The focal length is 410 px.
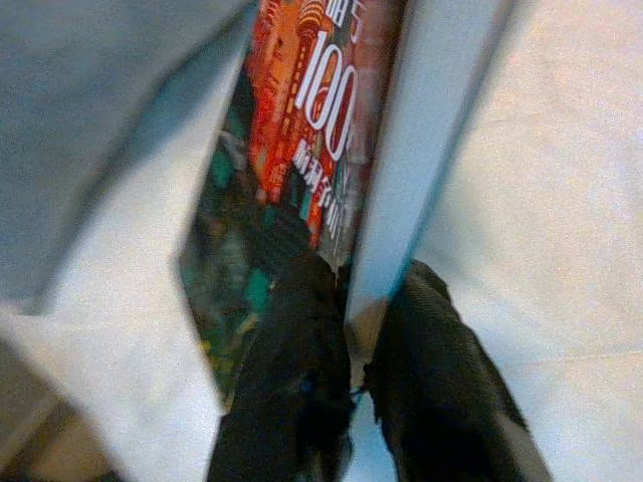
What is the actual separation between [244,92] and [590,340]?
0.192 metres

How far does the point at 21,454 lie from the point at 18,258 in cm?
90.2

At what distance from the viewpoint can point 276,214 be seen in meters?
0.147

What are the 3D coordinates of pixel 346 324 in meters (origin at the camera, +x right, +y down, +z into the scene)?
(0.005, 0.016, 0.075)

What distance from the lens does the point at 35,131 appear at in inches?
8.28

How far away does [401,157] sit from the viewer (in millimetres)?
60

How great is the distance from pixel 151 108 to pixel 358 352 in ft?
0.821

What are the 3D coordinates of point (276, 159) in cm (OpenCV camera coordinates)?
(-1.6, -2.9, 14.7)

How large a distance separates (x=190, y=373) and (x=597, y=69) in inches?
11.35

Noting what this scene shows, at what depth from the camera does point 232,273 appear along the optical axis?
184mm

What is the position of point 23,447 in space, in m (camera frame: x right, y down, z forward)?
(-0.628, 0.441, 0.876)

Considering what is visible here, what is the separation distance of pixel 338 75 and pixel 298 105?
2.4cm

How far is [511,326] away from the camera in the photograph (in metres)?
0.194

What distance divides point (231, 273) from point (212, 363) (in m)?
0.060

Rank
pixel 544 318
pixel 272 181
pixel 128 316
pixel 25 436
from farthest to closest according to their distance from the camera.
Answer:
pixel 25 436 → pixel 128 316 → pixel 544 318 → pixel 272 181

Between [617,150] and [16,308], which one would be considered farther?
[16,308]

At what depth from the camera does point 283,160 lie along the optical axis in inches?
5.58

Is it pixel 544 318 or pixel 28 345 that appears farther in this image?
pixel 28 345

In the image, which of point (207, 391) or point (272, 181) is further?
point (207, 391)

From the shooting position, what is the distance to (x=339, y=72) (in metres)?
0.112

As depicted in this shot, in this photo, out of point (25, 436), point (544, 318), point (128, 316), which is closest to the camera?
point (544, 318)

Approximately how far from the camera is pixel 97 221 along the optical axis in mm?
274

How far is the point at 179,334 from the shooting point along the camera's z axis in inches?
9.27
